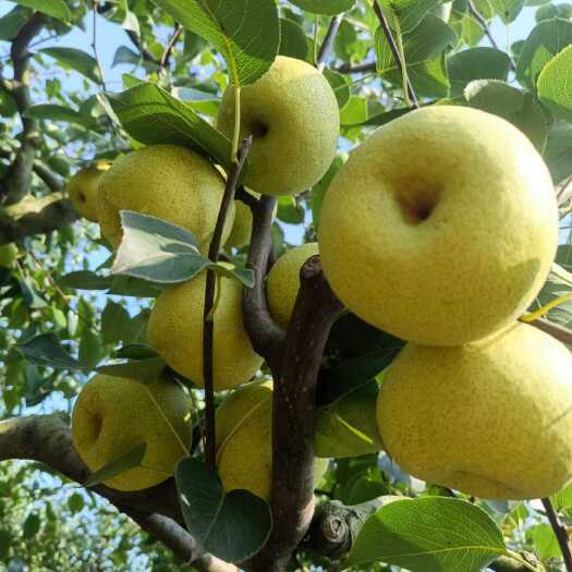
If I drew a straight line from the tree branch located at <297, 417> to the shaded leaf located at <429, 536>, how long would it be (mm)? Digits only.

99

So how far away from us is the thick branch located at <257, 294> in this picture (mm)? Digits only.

614

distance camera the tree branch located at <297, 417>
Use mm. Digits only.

554

